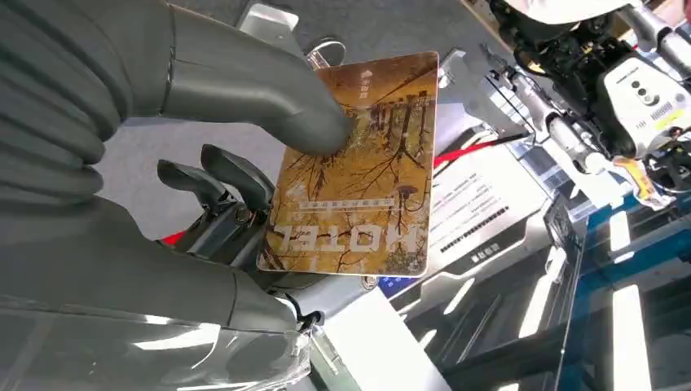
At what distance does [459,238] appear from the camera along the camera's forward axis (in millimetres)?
7642

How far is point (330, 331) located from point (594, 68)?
2.739 metres

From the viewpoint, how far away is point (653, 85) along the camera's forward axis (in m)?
1.472

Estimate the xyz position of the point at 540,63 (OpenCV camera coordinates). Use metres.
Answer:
(0.982, -0.679, 1.762)

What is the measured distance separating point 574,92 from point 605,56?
0.209 meters

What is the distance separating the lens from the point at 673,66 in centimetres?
161.4

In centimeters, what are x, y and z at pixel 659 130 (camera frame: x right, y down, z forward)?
(133.7, -28.9, 148.7)

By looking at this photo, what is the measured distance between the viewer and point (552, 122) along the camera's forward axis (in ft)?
5.494

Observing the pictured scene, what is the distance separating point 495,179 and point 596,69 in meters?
6.063

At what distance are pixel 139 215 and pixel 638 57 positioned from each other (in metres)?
2.862

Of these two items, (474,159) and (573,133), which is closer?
(573,133)

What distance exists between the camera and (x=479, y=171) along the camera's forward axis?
7.461 m

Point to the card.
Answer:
[363, 171]

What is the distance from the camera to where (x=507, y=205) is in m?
7.289

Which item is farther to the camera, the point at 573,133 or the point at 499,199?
the point at 499,199

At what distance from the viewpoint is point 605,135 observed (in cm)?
163.0

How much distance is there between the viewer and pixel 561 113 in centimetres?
167.1
